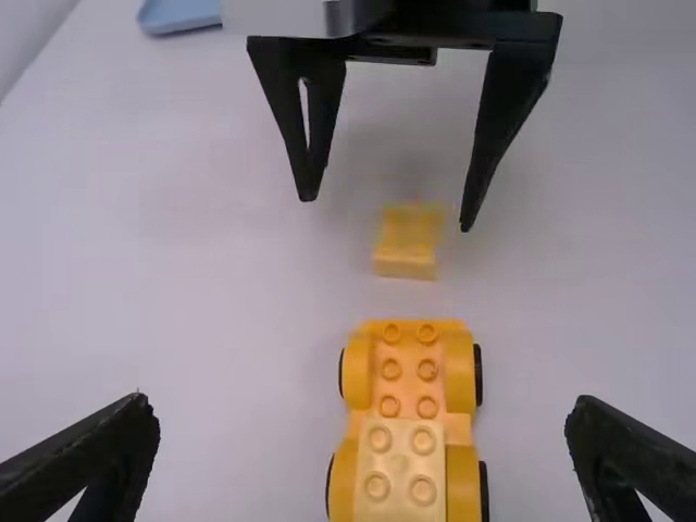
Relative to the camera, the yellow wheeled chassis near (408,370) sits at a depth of 17.6 cm.
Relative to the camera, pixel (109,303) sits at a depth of 26.7 cm.
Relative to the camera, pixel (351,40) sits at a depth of 20.5 cm.
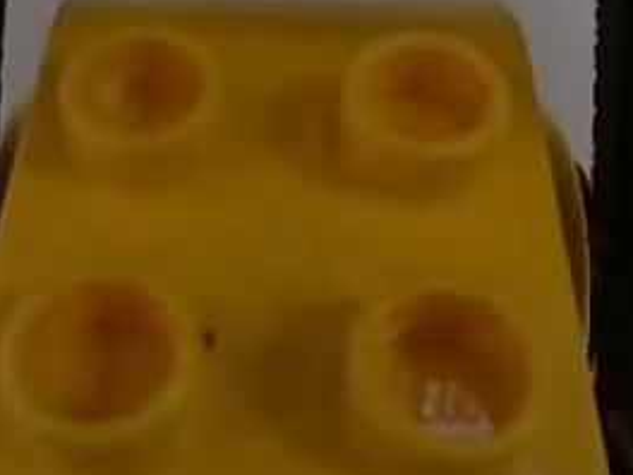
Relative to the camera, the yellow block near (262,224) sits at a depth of 5.9 cm.
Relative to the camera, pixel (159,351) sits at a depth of 5.4 cm.
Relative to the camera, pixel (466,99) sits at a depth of 6.4 cm.
